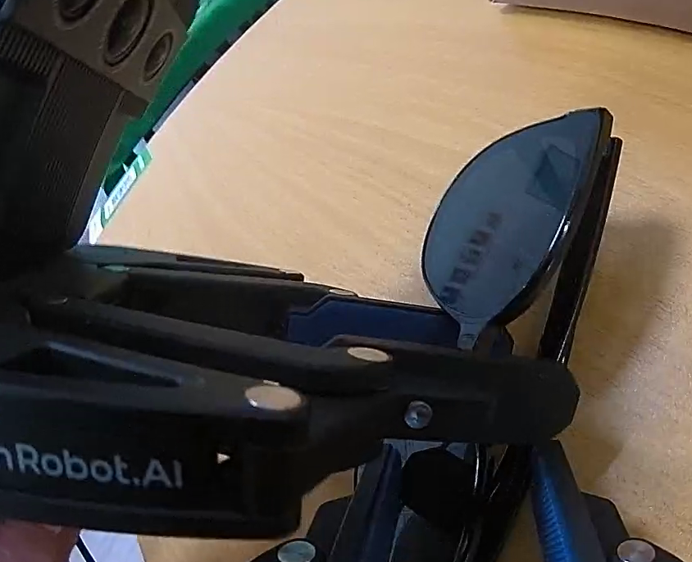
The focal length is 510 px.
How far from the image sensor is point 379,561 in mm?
79

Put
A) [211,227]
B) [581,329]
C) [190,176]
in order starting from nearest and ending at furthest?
[581,329]
[211,227]
[190,176]

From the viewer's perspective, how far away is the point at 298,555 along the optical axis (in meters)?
0.08

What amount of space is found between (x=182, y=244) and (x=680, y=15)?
1.120 ft

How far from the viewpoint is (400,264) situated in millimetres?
204

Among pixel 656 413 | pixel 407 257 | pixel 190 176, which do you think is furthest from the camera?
pixel 190 176

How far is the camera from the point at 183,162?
1.608 feet

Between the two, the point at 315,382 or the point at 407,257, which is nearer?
the point at 315,382

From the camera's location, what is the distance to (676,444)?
3.97 inches

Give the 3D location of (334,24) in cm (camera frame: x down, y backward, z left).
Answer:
(-24.2, -44.0, 2.2)

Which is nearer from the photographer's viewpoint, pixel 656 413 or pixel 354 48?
pixel 656 413

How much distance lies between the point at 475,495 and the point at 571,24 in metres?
0.23

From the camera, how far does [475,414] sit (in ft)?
0.31

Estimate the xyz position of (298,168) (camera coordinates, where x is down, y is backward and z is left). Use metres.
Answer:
(-0.069, -0.307, 0.030)

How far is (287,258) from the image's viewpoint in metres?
0.26

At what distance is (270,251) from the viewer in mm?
277

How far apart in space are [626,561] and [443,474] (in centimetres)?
5.5

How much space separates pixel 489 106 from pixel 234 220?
0.18 meters

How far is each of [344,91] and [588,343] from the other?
0.840 feet

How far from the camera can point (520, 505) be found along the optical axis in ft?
0.37

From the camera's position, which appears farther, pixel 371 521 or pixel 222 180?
pixel 222 180

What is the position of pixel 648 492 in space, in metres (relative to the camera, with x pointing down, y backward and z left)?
(0.052, -0.100, -0.072)

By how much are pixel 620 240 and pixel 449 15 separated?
0.23m
